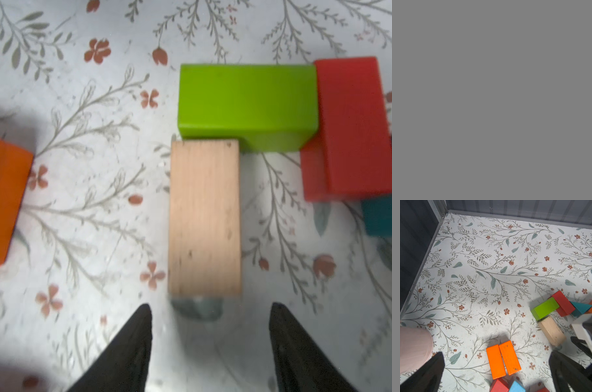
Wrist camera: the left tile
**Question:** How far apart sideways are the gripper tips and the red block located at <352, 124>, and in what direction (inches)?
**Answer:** 2.3 in right.

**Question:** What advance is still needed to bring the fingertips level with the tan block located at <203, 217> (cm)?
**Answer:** 1.2 cm.

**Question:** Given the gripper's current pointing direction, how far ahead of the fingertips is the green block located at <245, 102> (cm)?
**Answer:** 3.8 cm.

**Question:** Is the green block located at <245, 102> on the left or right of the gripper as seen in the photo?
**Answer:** Right.

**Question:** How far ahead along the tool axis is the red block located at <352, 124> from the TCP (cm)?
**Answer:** 3.3 cm.

